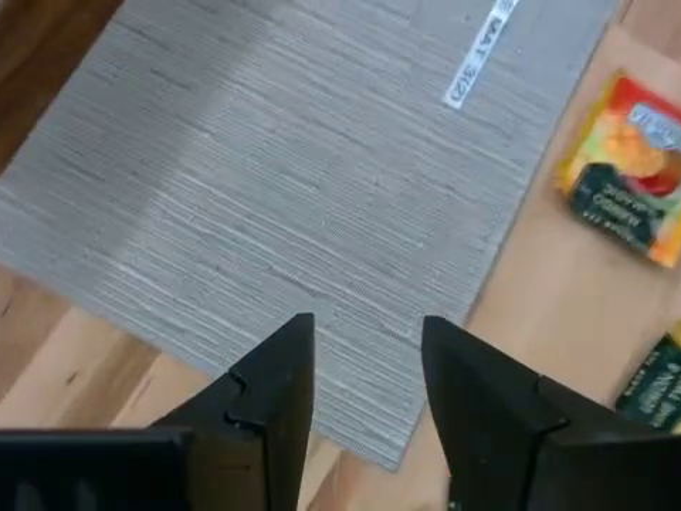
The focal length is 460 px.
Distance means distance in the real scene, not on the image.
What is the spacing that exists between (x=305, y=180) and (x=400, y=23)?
9.3cm

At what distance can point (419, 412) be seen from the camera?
0.644 feet

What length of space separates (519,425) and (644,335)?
0.181m

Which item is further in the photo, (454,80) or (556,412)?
(454,80)

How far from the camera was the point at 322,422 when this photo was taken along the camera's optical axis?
0.194m

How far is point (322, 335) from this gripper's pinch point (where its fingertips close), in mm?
93

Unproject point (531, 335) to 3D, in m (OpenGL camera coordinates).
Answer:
(0.084, -0.035, -0.203)

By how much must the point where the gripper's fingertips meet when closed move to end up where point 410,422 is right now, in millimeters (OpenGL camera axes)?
(21, -51, -86)

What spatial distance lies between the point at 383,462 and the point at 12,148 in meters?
0.215

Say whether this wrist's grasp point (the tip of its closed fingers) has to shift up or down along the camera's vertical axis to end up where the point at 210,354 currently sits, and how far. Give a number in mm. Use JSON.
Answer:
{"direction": "down", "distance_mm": 22}

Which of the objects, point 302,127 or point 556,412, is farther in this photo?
point 302,127

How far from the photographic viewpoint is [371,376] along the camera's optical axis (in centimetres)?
19.8

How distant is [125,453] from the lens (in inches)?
1.31

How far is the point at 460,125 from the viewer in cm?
21.8

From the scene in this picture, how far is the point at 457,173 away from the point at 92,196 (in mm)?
167

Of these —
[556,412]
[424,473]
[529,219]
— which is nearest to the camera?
[556,412]

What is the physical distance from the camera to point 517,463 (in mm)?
64

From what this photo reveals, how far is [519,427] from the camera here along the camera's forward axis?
0.063 m

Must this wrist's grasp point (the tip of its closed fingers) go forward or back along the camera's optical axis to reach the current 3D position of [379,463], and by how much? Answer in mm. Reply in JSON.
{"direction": "forward", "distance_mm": 83}

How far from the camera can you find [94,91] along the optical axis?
214 millimetres

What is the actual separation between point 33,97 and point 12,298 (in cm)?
9.0

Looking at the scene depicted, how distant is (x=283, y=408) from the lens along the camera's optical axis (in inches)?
2.64

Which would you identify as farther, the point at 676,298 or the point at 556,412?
the point at 676,298

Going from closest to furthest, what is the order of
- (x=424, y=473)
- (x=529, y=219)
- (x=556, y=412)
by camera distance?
1. (x=556, y=412)
2. (x=424, y=473)
3. (x=529, y=219)

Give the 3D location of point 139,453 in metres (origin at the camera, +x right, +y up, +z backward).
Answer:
(-0.015, -0.015, -0.033)

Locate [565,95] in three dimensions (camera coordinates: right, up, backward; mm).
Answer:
(109, 77, -223)

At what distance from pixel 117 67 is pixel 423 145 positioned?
150 millimetres
